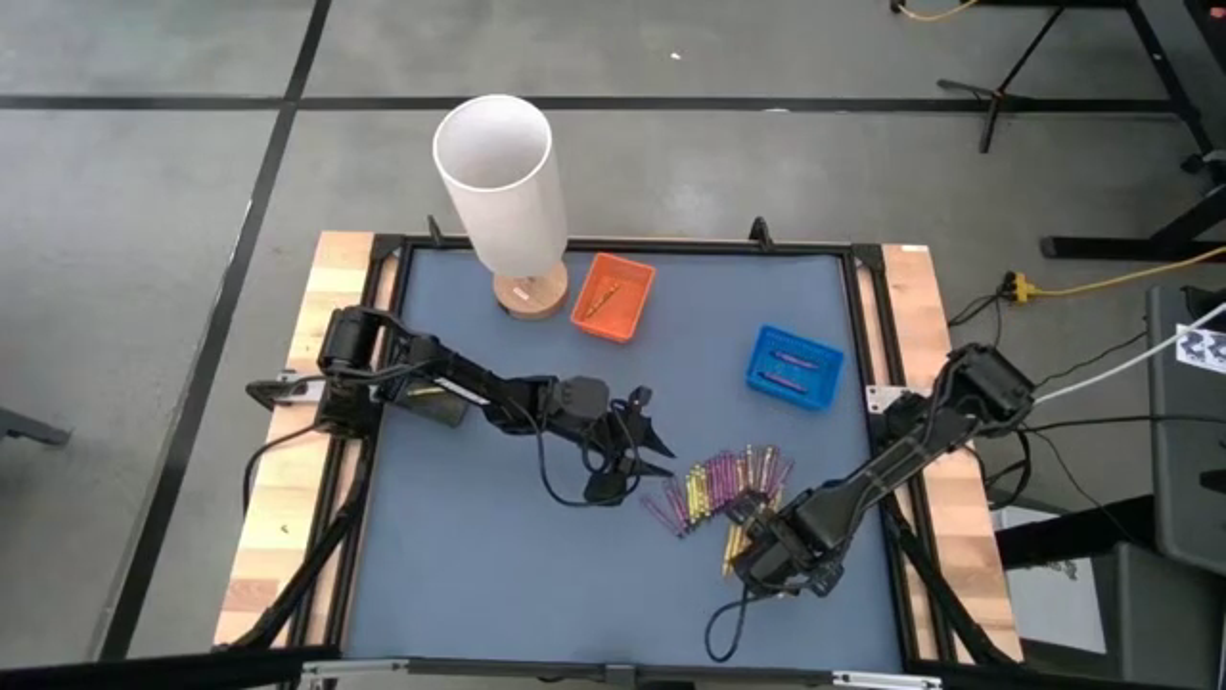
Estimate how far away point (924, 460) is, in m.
0.661
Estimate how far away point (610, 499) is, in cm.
84.4
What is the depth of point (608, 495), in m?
0.843
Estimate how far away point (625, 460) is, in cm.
87.8
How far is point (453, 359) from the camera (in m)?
0.757
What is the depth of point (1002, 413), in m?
0.660
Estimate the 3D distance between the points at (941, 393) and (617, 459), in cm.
43.3
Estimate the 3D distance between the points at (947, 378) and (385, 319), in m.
0.647
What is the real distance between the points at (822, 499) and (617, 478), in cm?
27.6
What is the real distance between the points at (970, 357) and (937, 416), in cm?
8.8
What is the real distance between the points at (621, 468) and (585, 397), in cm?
13.3
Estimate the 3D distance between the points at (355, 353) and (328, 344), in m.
0.032
